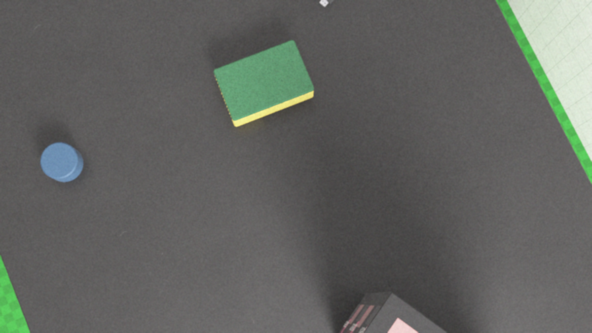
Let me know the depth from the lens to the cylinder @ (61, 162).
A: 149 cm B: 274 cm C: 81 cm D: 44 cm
C
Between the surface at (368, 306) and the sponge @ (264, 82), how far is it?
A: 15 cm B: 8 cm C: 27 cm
C
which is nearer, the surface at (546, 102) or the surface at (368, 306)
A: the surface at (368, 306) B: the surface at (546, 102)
A
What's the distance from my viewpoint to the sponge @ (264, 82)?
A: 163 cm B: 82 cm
B
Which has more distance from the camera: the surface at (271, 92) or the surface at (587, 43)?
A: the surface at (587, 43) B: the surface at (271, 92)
A
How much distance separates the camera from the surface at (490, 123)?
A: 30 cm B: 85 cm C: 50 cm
B
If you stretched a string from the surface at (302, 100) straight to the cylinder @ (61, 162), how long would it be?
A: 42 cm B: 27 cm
B
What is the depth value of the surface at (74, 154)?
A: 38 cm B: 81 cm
B
